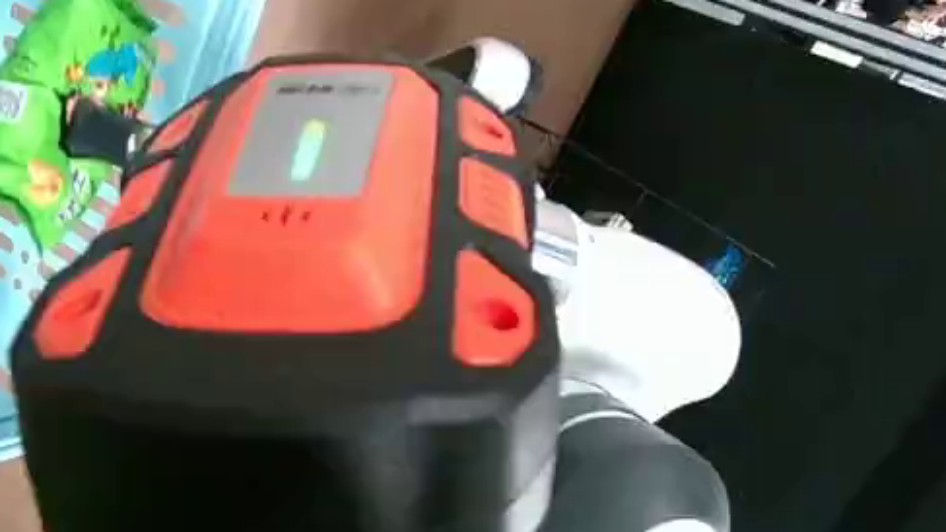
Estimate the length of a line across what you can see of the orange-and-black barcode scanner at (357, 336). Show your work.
Real size ≈ 5.7 cm
Endpoints: (17, 386), (553, 308)
Size in the image = √((553 − 17)² + (386 − 308)²) = 542 px
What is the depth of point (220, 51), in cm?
38.5
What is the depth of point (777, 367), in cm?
118.5
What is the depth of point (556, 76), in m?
1.193
